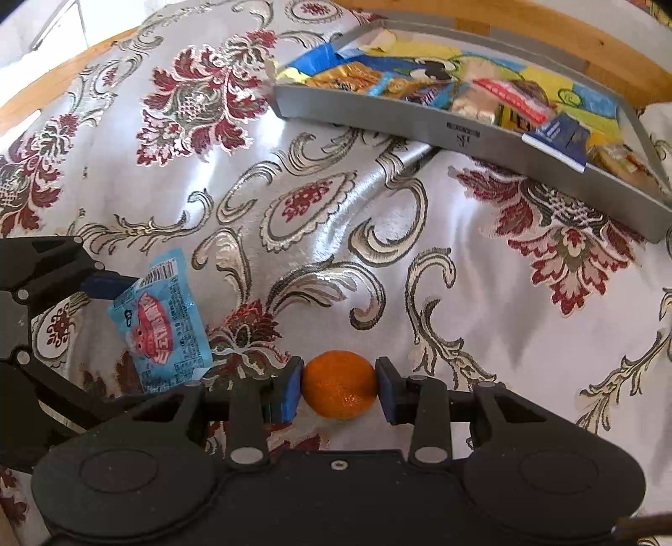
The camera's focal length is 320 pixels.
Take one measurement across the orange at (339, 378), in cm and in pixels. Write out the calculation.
Physical size ≈ 2.9 cm
Edge pixels: (339, 350), (339, 418)
Apparent size = 418 - 350 = 68 px
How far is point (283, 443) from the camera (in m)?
0.157
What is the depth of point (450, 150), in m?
0.211
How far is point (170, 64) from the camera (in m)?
0.250
